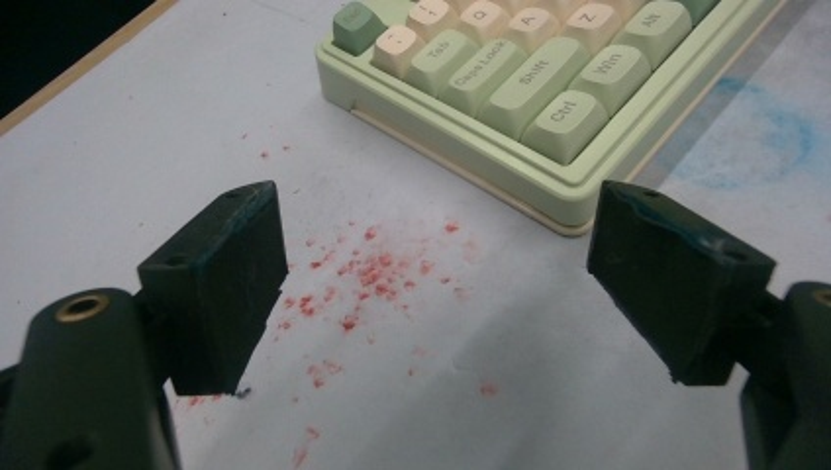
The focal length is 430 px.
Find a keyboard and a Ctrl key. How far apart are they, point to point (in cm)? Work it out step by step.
Keyboard: at (537, 91), depth ~ 13.7 cm
Ctrl key: at (573, 118), depth ~ 12.9 cm
Offset in the image plane ~ 1.4 cm
Depth offset = 13.7 - 12.9 = 0.8 cm
Straight-line distance = sqrt(offset in the image plane**2 + depth offset**2) = sqrt(1.4**2 + 0.8**2) = 1.6 cm
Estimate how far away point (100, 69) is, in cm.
32.5
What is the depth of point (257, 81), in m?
0.249
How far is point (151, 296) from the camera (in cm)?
7.1
